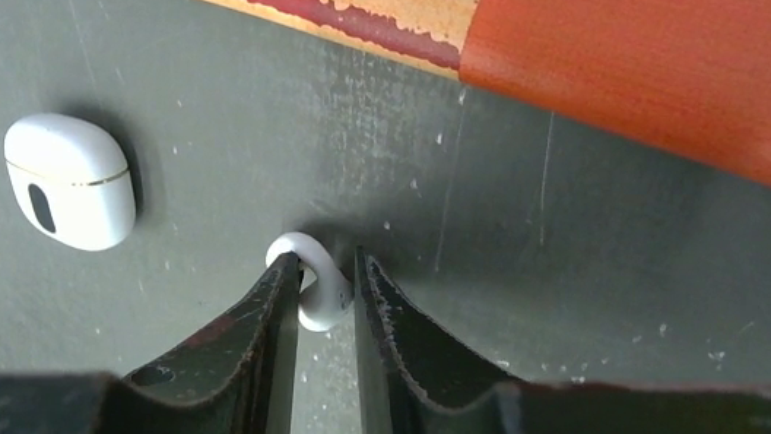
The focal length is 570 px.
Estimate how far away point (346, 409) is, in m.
0.177
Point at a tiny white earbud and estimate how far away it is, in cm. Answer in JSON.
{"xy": [324, 303], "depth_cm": 14.9}
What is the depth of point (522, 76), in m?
0.101
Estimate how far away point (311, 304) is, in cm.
15.0
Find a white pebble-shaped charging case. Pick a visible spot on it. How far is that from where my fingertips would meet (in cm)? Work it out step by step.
Where the fingertips would meet: pixel (328, 265), depth ≈ 14.9 cm
White pebble-shaped charging case: pixel (69, 168), depth ≈ 18.0 cm
Forward = object depth − fingertip depth = 18.0 − 14.9 = 3.1 cm
Right of the fingertips ≈ -8.3 cm
Down from the fingertips ≈ -2.6 cm
Straight-line distance = √(forward² + right² + down²) = √(3.1² + (-8.3)² + (-2.6)²) = 9.2 cm
